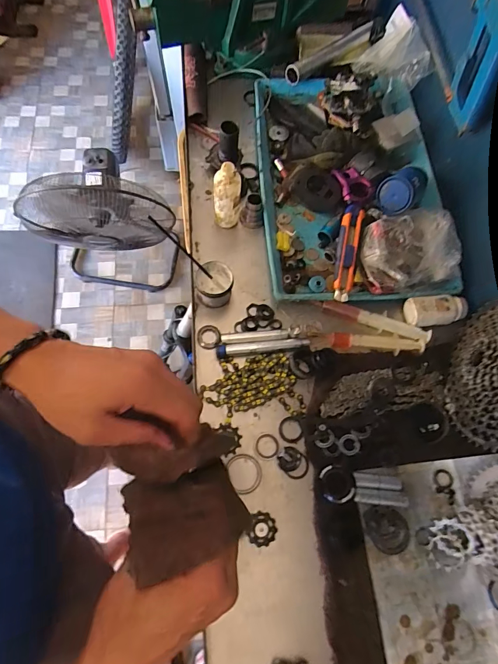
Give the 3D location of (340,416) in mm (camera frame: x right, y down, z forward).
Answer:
(126, 117, 515)

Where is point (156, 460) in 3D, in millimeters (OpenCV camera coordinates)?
(-67, 93, 269)

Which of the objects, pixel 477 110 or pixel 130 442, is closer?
pixel 130 442

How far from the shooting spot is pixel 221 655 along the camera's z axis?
0.426 meters

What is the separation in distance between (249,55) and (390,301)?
0.544 m

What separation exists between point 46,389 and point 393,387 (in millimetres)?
444

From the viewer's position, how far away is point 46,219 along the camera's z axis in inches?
49.34

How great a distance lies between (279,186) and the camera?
64.8cm

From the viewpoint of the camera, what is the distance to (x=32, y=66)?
1974mm

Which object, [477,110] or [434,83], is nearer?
[477,110]

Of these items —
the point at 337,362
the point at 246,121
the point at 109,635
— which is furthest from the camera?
the point at 246,121

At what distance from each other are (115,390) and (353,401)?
356mm

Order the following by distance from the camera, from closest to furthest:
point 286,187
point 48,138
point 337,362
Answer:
point 337,362
point 286,187
point 48,138

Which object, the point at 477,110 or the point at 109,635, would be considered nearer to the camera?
the point at 109,635

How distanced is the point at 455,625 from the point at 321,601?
0.163m

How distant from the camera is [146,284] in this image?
1.586m

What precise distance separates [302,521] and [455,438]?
23.6 cm

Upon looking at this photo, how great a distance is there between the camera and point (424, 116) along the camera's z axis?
0.637 meters

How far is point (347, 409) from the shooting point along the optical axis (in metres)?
0.519

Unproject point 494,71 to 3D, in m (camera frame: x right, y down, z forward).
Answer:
(0.307, -0.326, 0.465)

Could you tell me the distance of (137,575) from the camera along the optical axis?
240 mm

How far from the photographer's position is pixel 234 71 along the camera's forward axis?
2.392 feet

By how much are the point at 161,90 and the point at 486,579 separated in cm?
163.5
